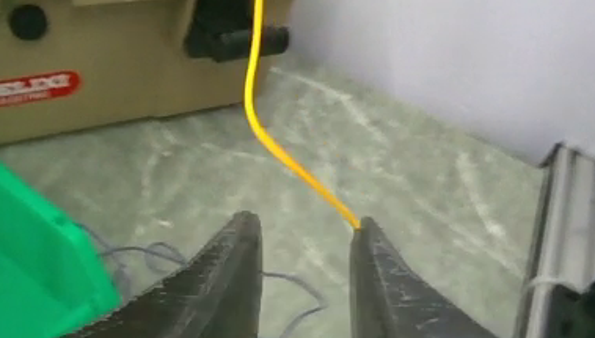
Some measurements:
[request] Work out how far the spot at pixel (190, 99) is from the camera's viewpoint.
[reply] The distance between the lens and the spot at pixel (190, 99) is 0.582m.
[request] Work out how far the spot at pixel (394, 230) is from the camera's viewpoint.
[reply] The distance between the lens and the spot at pixel (394, 230) is 0.570m.
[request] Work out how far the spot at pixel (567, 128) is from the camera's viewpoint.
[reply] The distance between the lens and the spot at pixel (567, 128) is 0.681m.
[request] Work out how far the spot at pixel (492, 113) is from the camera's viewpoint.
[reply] The distance between the lens and the spot at pixel (492, 113) is 0.704m.
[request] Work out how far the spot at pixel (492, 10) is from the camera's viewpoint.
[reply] The distance between the lens and the spot at pixel (492, 10) is 0.635m.
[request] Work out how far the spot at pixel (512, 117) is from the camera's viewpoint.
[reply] The distance between the lens and the spot at pixel (512, 117) is 0.695m.
